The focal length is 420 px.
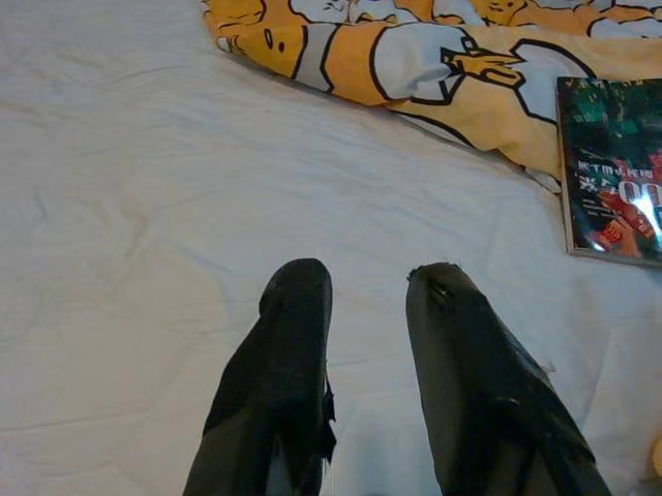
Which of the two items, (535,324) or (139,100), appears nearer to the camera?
(535,324)

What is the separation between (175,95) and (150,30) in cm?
19.7

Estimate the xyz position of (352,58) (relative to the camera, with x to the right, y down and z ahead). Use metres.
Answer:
(0.018, -0.197, 0.437)

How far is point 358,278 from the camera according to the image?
32.7 centimetres

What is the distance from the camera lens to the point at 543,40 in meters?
0.448

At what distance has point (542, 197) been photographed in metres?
0.368

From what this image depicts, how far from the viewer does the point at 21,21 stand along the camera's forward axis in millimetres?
645

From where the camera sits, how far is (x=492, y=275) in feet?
1.069

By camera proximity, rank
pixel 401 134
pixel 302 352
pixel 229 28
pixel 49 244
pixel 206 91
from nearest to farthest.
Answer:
pixel 302 352 < pixel 49 244 < pixel 401 134 < pixel 206 91 < pixel 229 28

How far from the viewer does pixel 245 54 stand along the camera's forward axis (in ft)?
1.640

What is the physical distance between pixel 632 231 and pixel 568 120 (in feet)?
0.386

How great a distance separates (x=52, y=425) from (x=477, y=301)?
0.291 meters

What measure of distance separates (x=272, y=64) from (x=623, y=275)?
40.2cm

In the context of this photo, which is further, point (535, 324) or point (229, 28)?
point (229, 28)

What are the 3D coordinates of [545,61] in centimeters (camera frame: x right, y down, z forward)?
(21.6, -19.2, 43.2)

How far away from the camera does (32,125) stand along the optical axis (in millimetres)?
468

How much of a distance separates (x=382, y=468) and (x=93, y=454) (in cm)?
17.2

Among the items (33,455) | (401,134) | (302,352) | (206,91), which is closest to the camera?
(302,352)

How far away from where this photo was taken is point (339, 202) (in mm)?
378

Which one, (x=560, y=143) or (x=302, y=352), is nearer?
(x=302, y=352)

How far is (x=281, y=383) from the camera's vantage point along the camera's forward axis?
61mm

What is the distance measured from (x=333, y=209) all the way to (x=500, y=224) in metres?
0.141

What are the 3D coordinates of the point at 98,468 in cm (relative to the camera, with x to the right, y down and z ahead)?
(-13.8, 12.9, 24.9)
